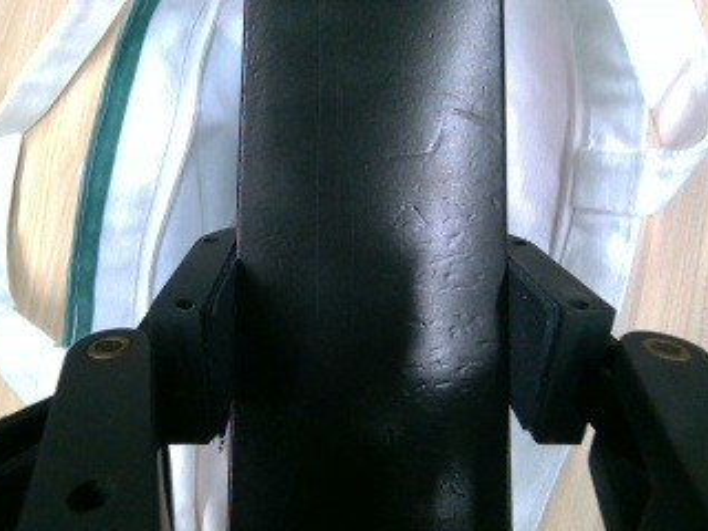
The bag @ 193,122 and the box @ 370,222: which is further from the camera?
Between the bag @ 193,122 and the box @ 370,222, the object deeper in the scene is the bag.
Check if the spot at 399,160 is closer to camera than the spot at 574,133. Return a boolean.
true
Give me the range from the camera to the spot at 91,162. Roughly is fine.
The camera sees the spot at 91,162 at a depth of 7 inches.
